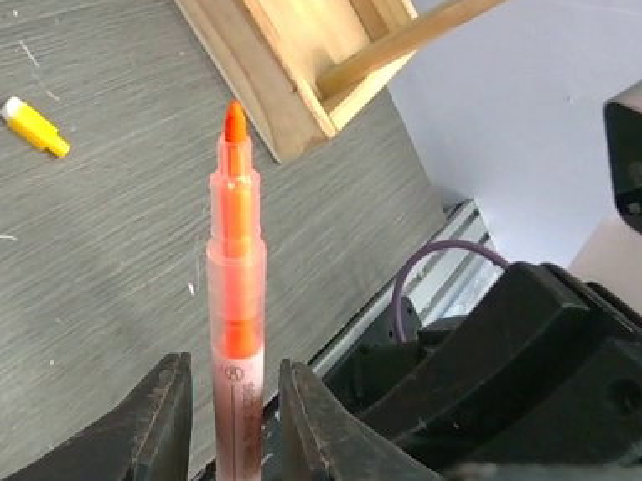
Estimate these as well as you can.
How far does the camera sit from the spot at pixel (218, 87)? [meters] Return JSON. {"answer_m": 0.49}
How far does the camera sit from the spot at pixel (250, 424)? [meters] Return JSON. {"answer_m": 0.13}
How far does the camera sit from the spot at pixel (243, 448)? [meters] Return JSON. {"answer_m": 0.13}
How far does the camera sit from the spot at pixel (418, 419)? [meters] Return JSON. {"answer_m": 0.17}
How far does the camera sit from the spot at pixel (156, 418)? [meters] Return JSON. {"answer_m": 0.10}
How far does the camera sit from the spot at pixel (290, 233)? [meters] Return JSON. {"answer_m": 0.51}
